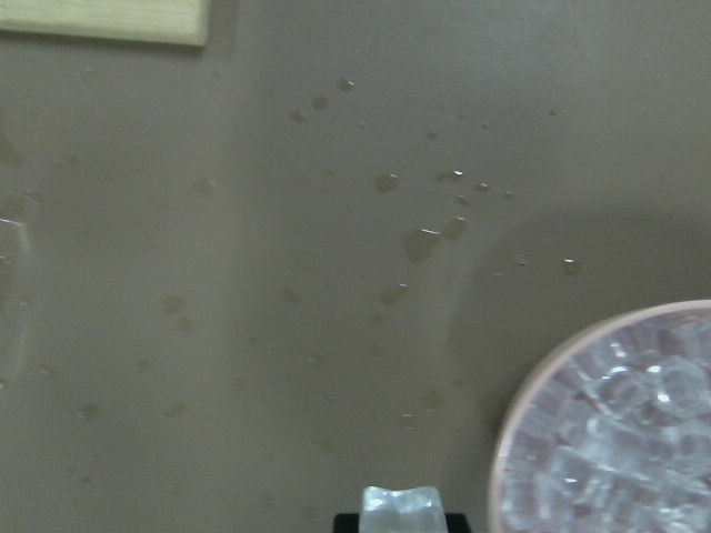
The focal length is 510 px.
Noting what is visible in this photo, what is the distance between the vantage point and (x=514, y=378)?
1.055ft

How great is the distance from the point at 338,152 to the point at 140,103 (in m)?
0.14

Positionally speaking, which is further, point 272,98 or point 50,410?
point 50,410

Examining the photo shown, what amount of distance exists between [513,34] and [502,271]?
0.14 meters

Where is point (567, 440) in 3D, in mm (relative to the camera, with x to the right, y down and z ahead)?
(107, 89, 261)

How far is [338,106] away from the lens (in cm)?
33.1

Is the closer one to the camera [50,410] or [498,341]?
[498,341]

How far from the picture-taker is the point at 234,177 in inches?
13.47

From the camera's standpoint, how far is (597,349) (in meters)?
0.25

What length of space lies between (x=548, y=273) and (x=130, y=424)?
0.30 meters

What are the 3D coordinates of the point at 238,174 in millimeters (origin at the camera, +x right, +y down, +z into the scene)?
(-79, -60, 342)

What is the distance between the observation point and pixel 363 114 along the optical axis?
1.080ft

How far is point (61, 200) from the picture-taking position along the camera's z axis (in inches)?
14.16

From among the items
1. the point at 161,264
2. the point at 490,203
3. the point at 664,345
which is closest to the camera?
the point at 664,345

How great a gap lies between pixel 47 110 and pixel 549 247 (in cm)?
35.1

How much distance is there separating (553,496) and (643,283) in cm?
13.9

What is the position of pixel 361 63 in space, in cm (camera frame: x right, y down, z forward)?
(0.3, -12.8, 32.8)

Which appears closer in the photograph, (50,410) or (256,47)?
(256,47)

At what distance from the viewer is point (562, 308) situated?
0.32 metres

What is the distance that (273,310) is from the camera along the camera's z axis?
1.125 feet

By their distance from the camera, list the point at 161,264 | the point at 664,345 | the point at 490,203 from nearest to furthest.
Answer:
the point at 664,345 → the point at 490,203 → the point at 161,264

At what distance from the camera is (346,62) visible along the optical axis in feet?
1.08

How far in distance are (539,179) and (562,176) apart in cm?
1.4
